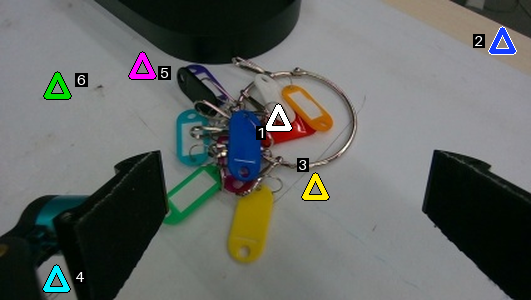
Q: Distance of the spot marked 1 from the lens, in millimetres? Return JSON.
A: {"result_mm": 187}
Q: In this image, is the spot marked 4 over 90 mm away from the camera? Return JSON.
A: {"result": true}
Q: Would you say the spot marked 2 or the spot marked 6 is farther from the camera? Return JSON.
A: {"result": "spot marked 2"}
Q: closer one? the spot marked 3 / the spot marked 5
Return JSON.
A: {"result": "spot marked 3"}
